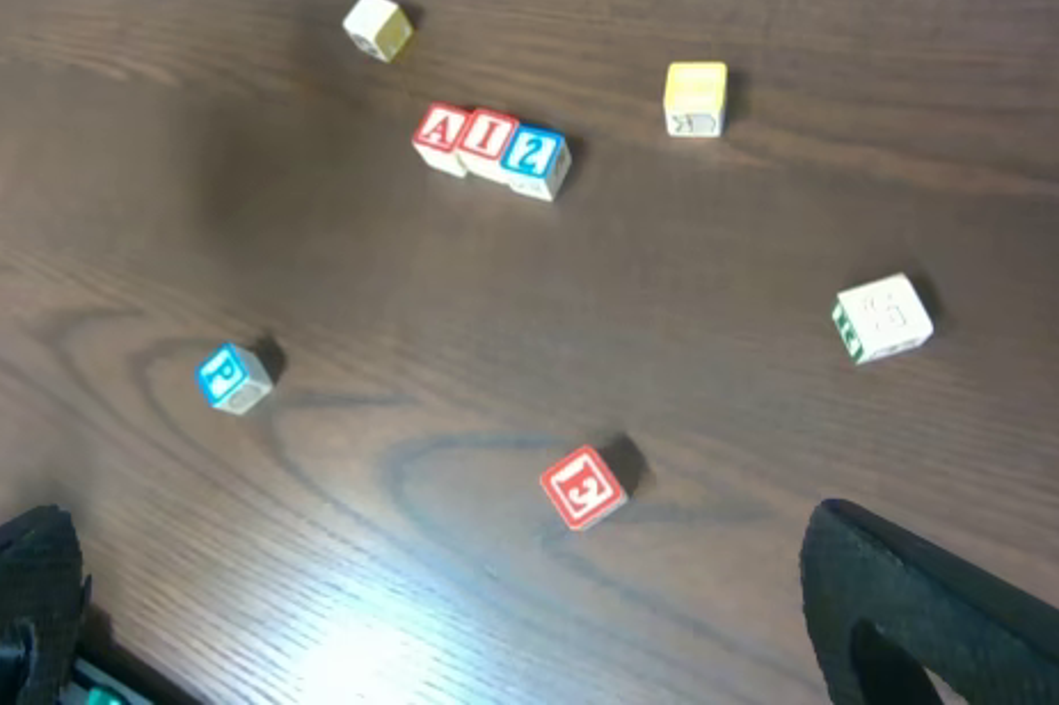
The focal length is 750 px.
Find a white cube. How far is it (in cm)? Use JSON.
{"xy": [881, 319], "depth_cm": 33.9}
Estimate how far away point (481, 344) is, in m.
0.435
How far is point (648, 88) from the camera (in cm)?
45.0
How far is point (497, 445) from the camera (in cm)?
41.3
